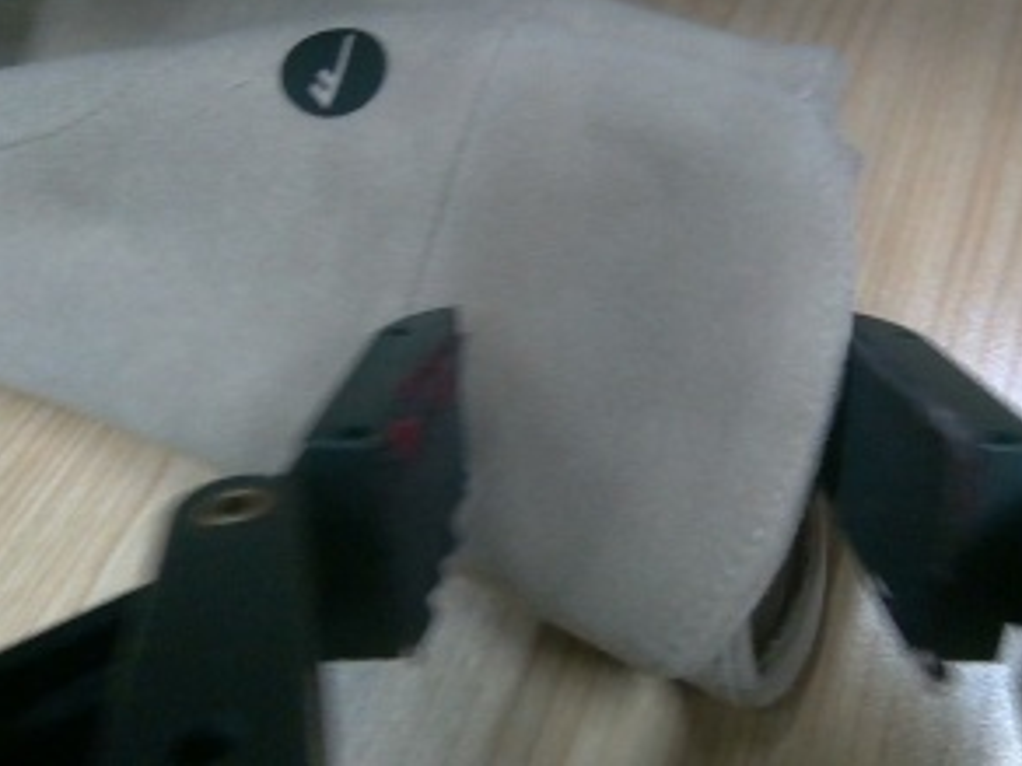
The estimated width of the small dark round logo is 0.6 inches.
